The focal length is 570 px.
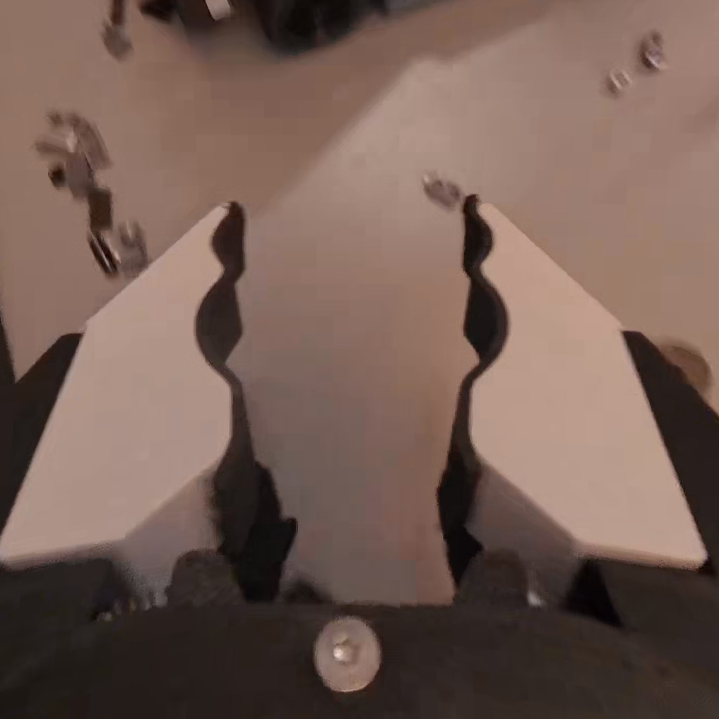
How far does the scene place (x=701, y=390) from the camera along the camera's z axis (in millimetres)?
204

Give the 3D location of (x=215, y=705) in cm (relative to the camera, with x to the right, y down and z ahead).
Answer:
(-1.2, 2.7, 5.2)

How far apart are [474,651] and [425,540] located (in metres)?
0.15

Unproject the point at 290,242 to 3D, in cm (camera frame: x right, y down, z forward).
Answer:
(-2.6, -4.7, 21.4)

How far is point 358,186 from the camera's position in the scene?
0.21m

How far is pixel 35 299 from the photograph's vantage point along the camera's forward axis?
213 millimetres

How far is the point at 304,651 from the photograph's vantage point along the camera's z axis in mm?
55

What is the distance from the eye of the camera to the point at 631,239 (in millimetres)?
212

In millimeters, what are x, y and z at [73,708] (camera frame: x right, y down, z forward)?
(-23, 27, 52)

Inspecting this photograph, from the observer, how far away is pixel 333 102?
21.8 cm

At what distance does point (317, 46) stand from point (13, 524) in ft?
0.69

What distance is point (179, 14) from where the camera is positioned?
200mm

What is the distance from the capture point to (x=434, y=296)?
0.21m

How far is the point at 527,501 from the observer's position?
7.0cm
